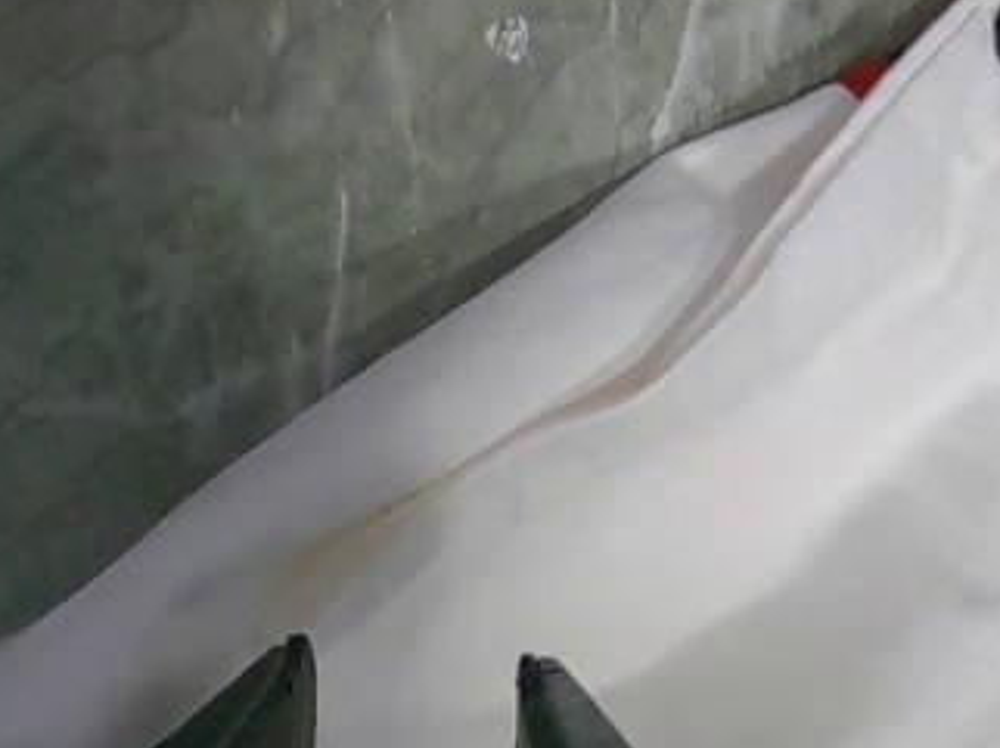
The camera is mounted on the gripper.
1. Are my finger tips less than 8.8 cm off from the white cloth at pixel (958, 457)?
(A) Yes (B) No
B
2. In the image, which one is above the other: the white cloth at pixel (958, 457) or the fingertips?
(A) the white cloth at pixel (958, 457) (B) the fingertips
A
